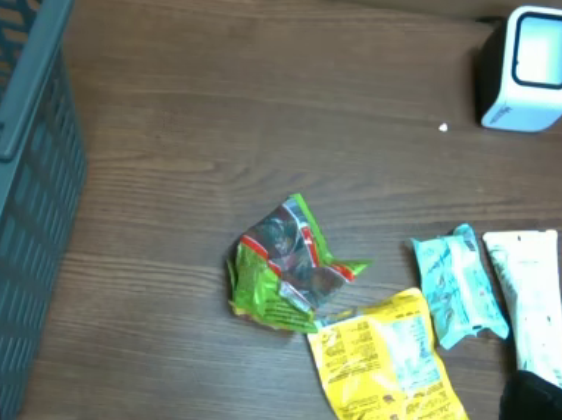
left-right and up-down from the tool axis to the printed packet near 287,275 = Right 4 centimetres, then down 18 centimetres.
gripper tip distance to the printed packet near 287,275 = 38 centimetres.
